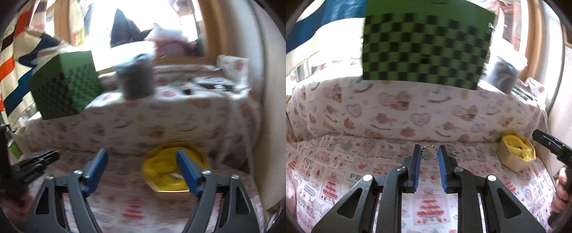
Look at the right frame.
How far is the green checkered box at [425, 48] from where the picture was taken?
11.1 centimeters
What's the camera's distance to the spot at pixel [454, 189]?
6.5 centimeters
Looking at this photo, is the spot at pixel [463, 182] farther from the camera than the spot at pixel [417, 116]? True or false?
false
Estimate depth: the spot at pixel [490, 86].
19.6 centimeters
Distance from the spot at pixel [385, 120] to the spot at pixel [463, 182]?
17.3 centimeters
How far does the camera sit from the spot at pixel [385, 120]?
19.5 centimeters
